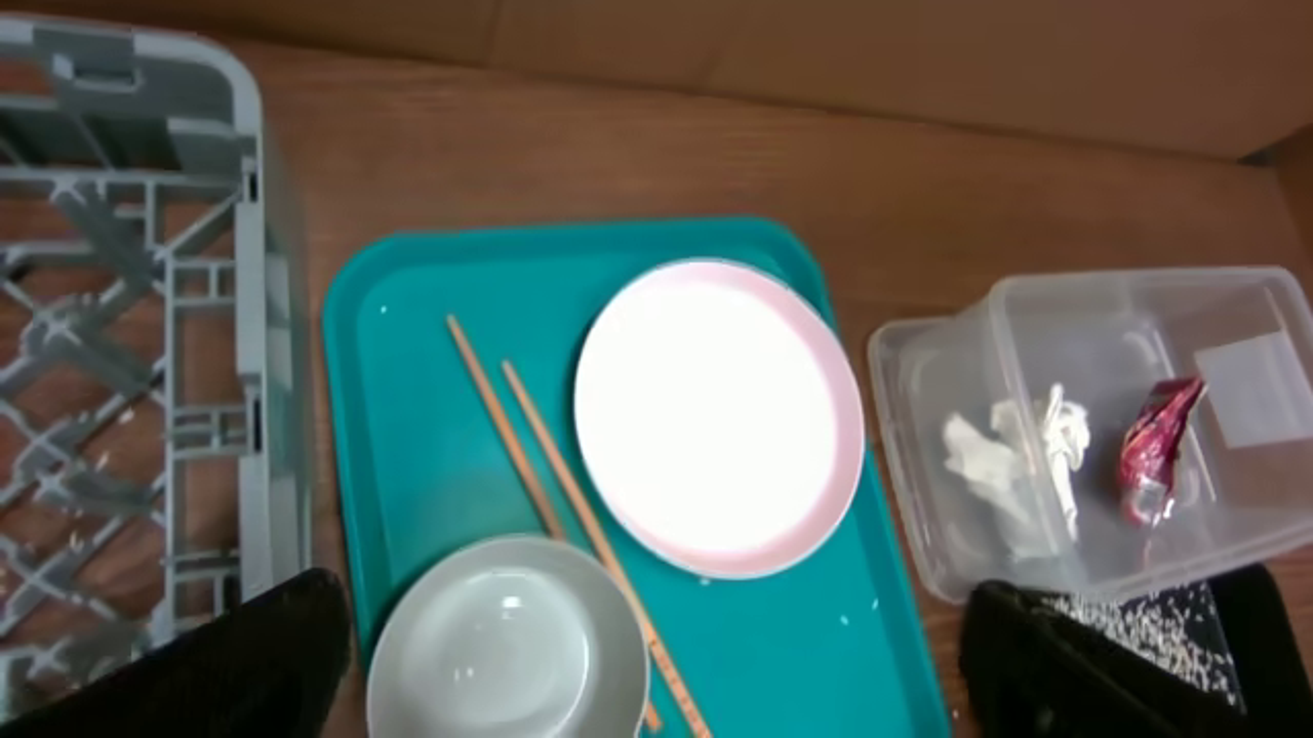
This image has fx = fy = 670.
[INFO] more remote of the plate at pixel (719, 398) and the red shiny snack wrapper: The red shiny snack wrapper
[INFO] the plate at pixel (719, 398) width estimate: 186 mm
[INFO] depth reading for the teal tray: 384 mm
